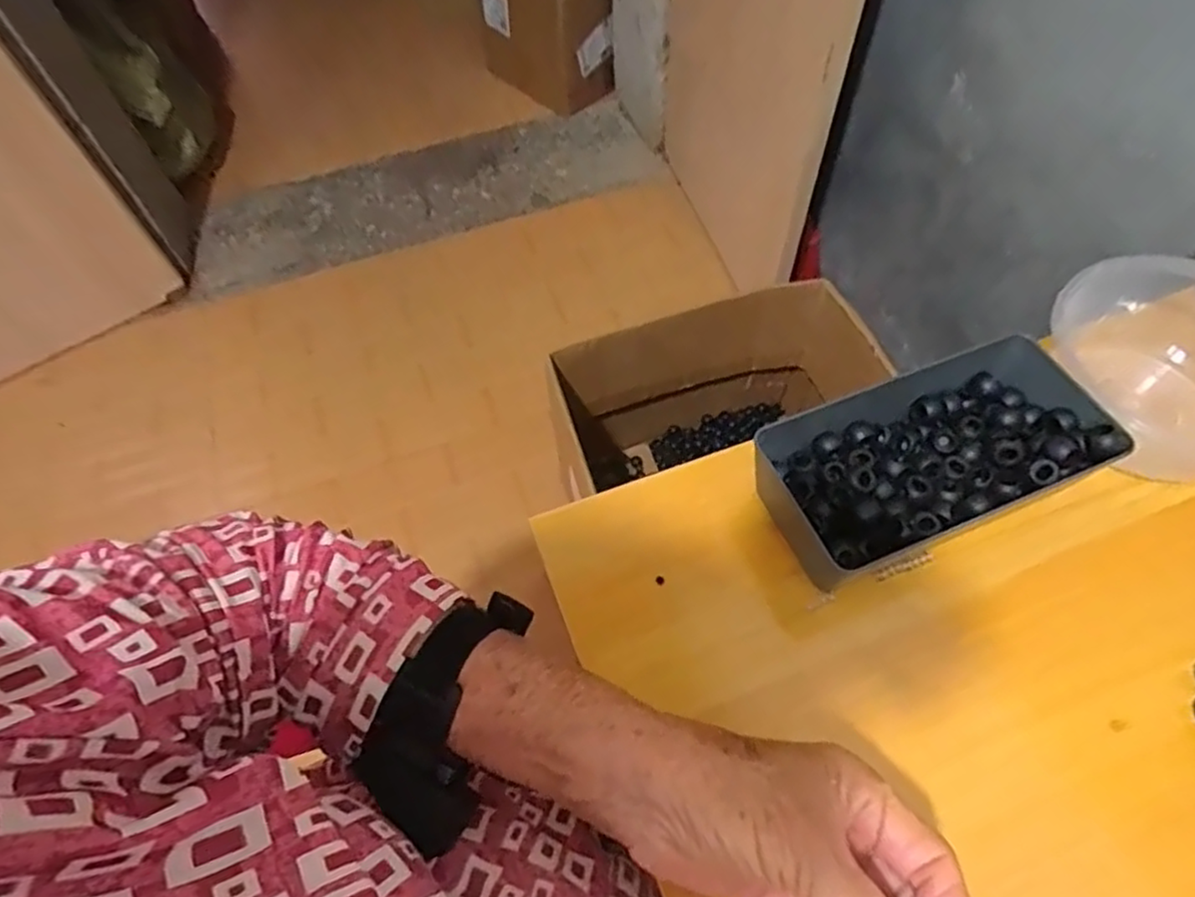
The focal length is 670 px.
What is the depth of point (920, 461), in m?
0.35
